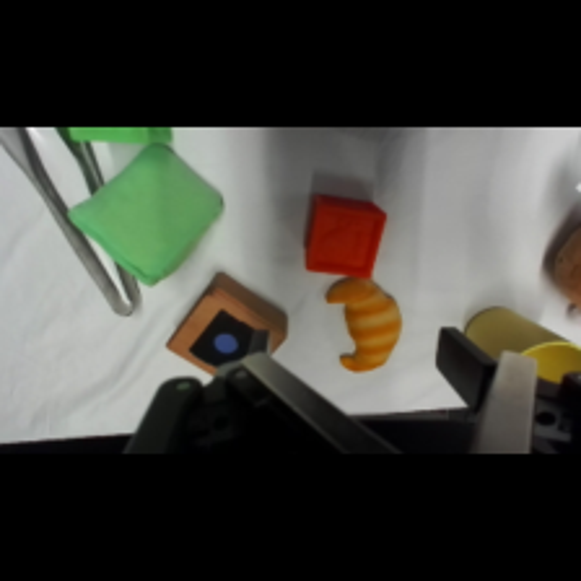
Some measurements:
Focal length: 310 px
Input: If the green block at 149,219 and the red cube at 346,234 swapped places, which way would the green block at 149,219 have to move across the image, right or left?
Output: right
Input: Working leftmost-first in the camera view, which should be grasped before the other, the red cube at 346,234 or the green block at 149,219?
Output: the green block
